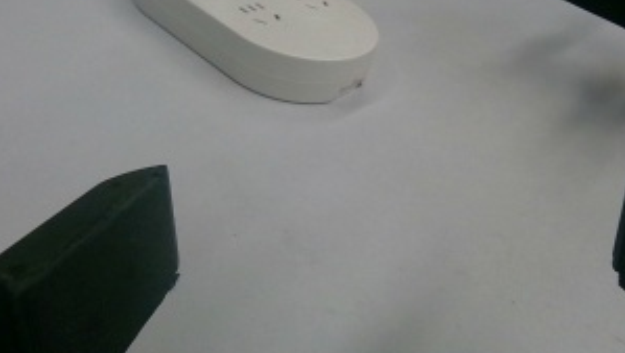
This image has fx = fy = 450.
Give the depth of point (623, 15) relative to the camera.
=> 23.3 in
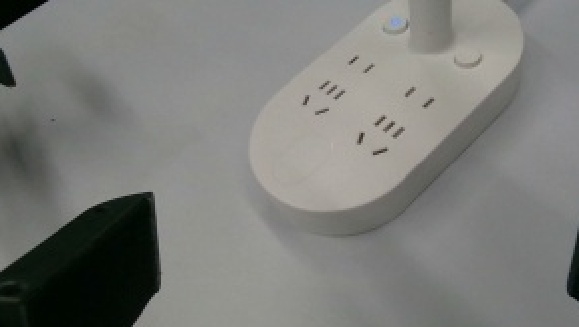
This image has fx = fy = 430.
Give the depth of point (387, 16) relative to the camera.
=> 10.5 in
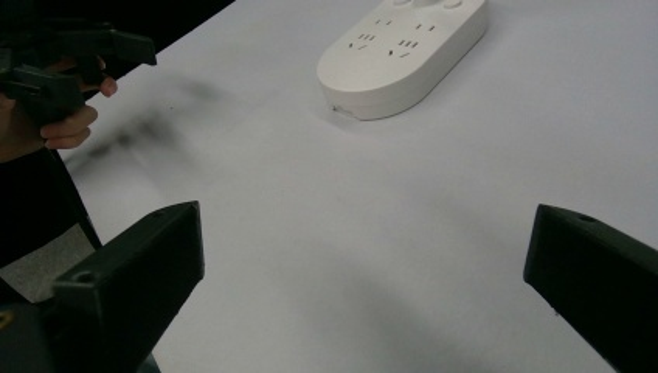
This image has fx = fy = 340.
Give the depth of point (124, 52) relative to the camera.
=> 12.6 in
